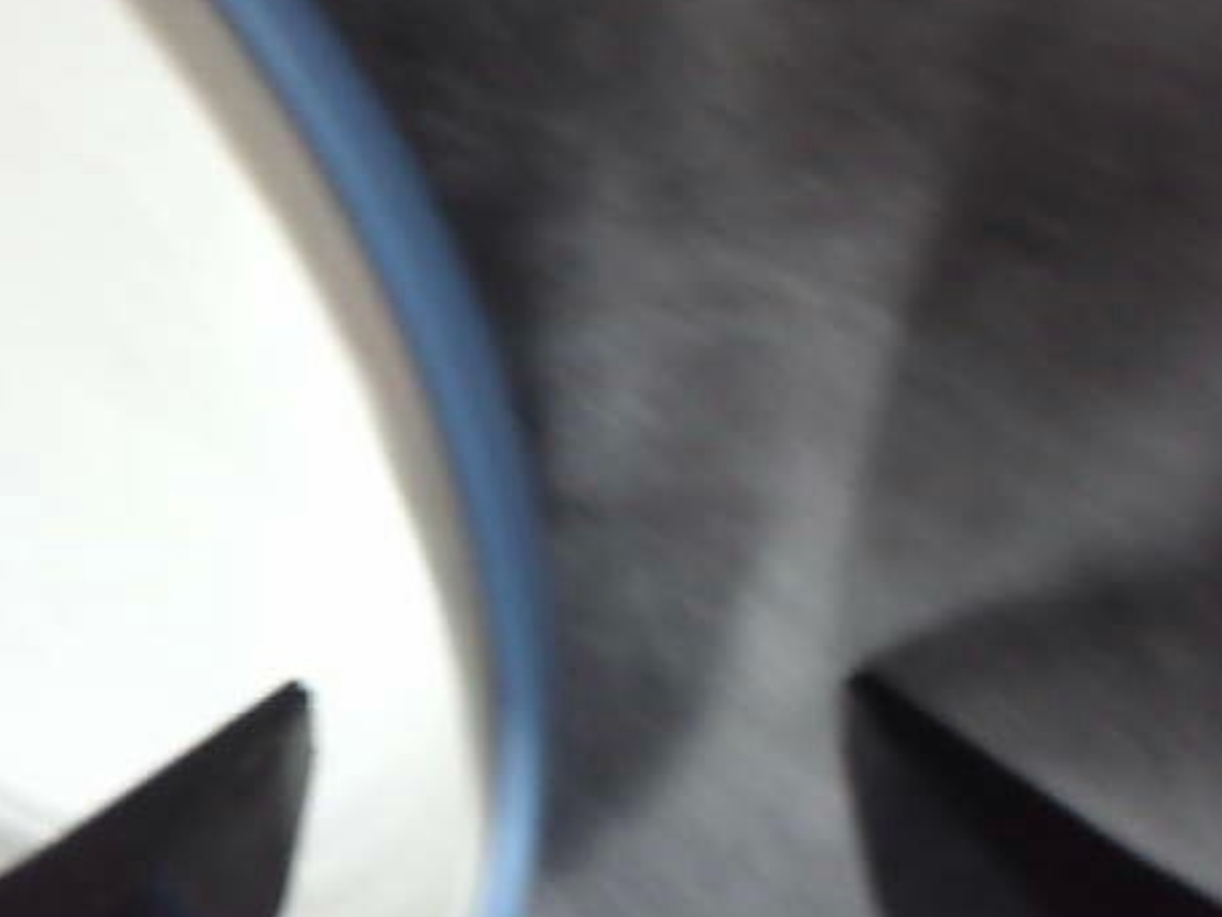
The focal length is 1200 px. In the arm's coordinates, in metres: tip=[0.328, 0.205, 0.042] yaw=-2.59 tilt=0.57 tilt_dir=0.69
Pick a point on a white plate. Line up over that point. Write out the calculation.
White plate: at (20, 323)
Spot straight below the gripper: (660, 642)
Offset right in the picture ~ -0.076 m
Offset up in the picture ~ 0.028 m
Picture right, in the arm's axes = (cos(yaw), sin(yaw)) = (cos(-2.59), sin(-2.59)) = (-0.852, -0.524)
Picture up, in the arm's axes = (-sin(yaw), cos(yaw)) = (0.524, -0.852)
Move = offset right * picture right + offset up * picture up = -0.076 * (-0.852, -0.524) + 0.028 * (0.524, -0.852) = (0.079, 0.016) m
Goal = tip + move = (0.328, 0.205) + (0.079, 0.016) = (0.407, 0.221) m
Length of the move = sqrt(0.079**2 + 0.016**2) = 0.081 m
Lined up before moving (within 0.02 m)? 0.081 >= 0.02, so no
